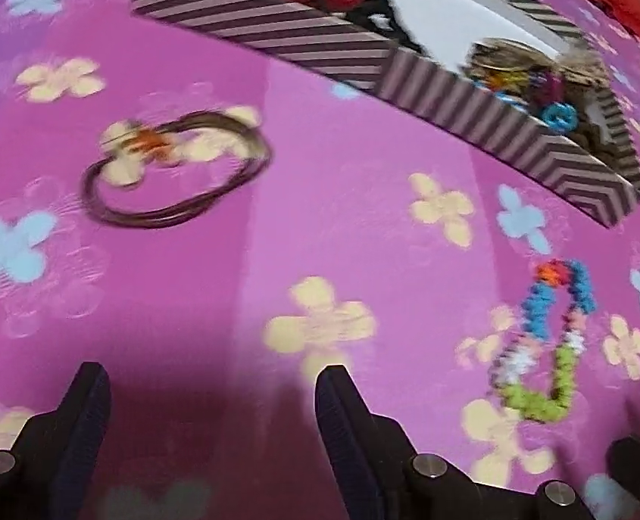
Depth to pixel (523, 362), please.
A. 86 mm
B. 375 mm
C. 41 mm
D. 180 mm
D
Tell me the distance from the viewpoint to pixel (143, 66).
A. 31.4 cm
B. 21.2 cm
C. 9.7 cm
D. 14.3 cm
B
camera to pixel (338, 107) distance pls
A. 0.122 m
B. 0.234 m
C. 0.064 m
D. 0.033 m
B
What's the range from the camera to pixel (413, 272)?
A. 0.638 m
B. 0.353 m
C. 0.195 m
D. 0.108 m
C
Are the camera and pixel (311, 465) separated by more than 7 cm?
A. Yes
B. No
A
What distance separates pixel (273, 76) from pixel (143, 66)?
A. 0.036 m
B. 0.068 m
B
